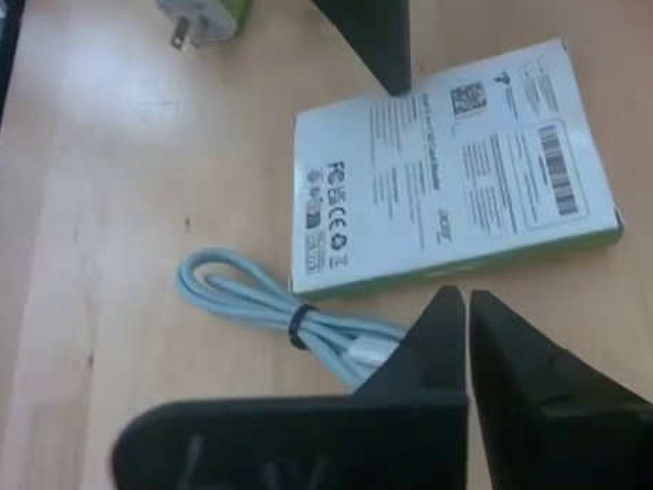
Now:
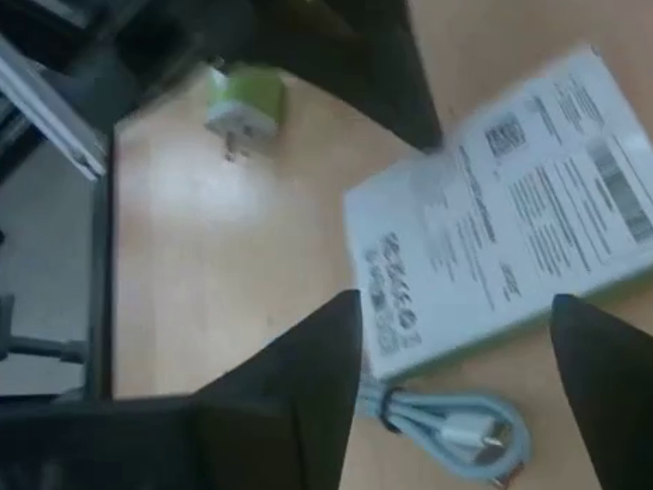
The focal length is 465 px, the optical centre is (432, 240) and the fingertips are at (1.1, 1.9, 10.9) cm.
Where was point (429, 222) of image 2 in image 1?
[379, 159]
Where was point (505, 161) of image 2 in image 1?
[463, 121]
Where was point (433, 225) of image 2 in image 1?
[382, 163]
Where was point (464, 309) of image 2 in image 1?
[395, 244]
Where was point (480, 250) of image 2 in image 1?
[423, 195]
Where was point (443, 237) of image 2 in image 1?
[390, 176]
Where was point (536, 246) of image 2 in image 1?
[474, 202]
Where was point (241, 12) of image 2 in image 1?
out of view
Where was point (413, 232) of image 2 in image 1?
[362, 165]
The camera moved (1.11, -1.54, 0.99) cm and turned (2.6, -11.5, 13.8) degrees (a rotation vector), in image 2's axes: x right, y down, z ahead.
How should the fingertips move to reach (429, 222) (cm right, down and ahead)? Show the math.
In image 1: (379, 159)
Lens distortion: small
Corrected for the turn = (379, 159) rotated by (-2.6, 11.5, -13.8) degrees = (457, 185)
Parallax in y = 185 − 222 = -37 px
Pixels from centre = 185 − 240 = -55 px
Depth = (focal length × move down − pixels from centre × move ahead) ÷ parallax = (465 × (-1.54) − (-55) × 0.99) ÷ (-37) = (-716.1 − (-54.45)) ÷ (-37) = -661.65 ÷ (-37) = 17.9 cm
Right of the camera = (x − centre x) × depth ÷ focal length = (429 − 432) × 17.9 ÷ 465 = -0.1 cm
Down from the camera = (y − centre y) × depth ÷ focal length = (222 − 240) × 17.9 ÷ 465 = -0.7 cm
From the fingertips = (right, down, depth) − fingertips = (-0.1, -0.7, 17.9) − (1.1, 1.9, 10.9) = (-1.2, -2.6, 7.0) cm
If I closed now, would that point be between the fingertips? no
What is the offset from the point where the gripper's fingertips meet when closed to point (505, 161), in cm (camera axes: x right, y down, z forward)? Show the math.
In image 1: (463, 121)
Lens distortion: small
Corrected for the turn = (463, 121) rotated by (-2.6, 11.5, -13.8) degrees = (530, 125)
Parallax in y = 125 − 161 = -36 px
Pixels from centre = 125 − 240 = -115 px
Depth = (focal length × move down − pixels from centre × move ahead) ÷ parallax = (465 × (-1.54) − (-115) × 0.99) ÷ (-36) = (-716.1 − (-113.85)) ÷ (-36) = -602.25 ÷ (-36) = 16.7 cm
Right of the camera = (x − centre x) × depth ÷ focal length = (505 − 432) × 16.7 ÷ 465 = 2.6 cm
Down from the camera = (y − centre y) × depth ÷ focal length = (161 − 240) × 16.7 ÷ 465 = -2.8 cm
From the fingertips = (right, down, depth) − fingertips = (2.6, -2.8, 16.7) − (1.1, 1.9, 10.9) = (1.5, -4.7, 5.8) cm
If I closed now, would that point be between the fingertips? no
